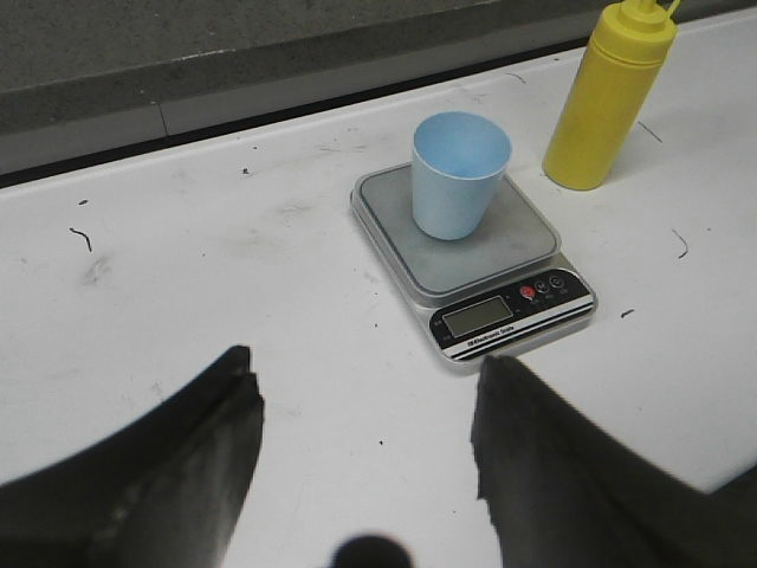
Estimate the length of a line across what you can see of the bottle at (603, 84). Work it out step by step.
Real span ≈ 6.1 cm
Opposite edges: (577, 73), (642, 102)
Span in pixels = √((642 - 577)² + (102 - 73)²) = 71 px
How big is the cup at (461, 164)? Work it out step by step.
Real span ≈ 9.8 cm
Opposite edges: (461, 113), (461, 237)
Span in pixels = 237 - 113 = 124 px
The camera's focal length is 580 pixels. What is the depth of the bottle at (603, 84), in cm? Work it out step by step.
Depth = focal length × real span / span in pixels = 580 × 6.1 / 71 = 49.8 cm
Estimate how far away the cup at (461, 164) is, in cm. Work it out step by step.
Depth = focal length × real span / span in pixels = 580 × 9.8 / 124 = 45.8 cm
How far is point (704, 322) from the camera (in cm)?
49.5
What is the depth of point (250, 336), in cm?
45.6
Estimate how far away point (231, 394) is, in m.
0.099
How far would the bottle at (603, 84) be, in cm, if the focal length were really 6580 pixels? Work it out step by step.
Depth = focal length × real span / span in pixels = 6580 × 6.1 / 71 = 565.3 cm
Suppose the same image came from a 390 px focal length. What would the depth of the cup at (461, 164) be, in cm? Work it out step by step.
Depth = focal length × real span / span in pixels = 390 × 9.8 / 124 = 30.8 cm
